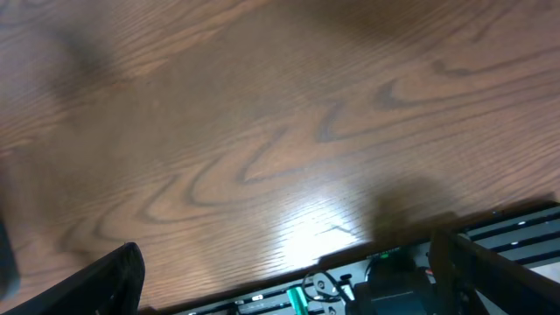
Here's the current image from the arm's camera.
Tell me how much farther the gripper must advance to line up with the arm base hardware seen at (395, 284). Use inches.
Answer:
Roughly 4.3 in.
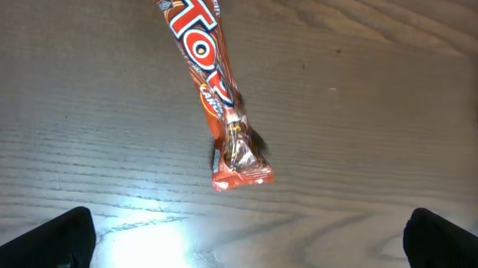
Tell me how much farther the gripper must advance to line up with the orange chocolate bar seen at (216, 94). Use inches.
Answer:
Roughly 6.1 in.
